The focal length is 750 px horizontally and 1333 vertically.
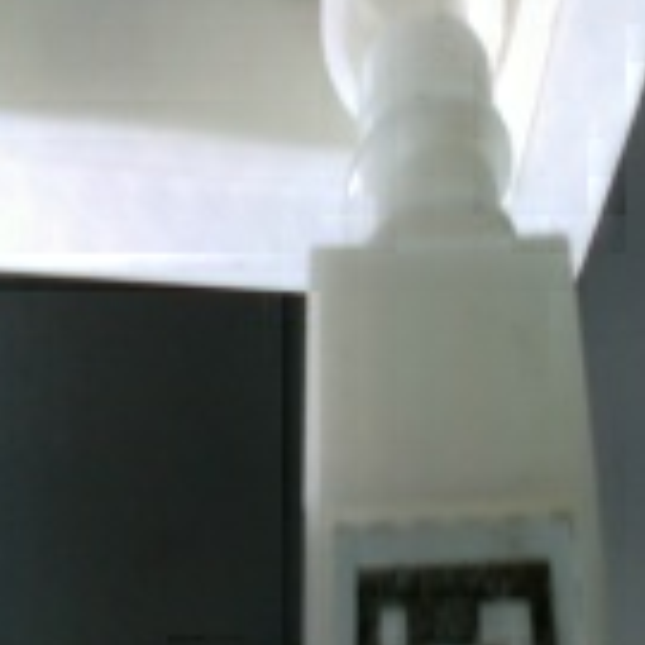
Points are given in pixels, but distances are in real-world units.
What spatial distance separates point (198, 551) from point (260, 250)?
0.135 metres

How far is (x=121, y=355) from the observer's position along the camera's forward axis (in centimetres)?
22.4

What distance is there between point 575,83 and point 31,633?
0.247m

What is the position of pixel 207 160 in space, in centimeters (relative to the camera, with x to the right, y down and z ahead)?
(-2.2, -1.8, 14.8)

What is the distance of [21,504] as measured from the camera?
26.1 cm

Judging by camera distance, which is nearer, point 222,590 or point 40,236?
point 40,236

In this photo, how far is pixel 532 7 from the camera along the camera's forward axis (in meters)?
0.131

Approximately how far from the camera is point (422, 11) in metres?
0.138

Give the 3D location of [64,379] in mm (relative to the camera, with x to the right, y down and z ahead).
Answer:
(-74, 9, 229)

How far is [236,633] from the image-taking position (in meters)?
0.310

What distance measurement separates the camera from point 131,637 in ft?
1.018

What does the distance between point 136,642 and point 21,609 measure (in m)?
0.043

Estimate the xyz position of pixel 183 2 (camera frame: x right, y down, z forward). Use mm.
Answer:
(-28, -36, 157)

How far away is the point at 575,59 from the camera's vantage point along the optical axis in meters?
0.137

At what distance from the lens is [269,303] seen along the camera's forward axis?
0.214 metres

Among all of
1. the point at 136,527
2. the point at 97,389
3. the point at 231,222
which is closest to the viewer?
the point at 231,222

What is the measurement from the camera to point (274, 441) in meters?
0.247

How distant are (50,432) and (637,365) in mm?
182

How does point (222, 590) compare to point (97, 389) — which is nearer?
point (97, 389)

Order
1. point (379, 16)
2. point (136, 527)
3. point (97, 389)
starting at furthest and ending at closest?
point (136, 527), point (97, 389), point (379, 16)

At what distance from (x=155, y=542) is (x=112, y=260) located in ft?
0.415
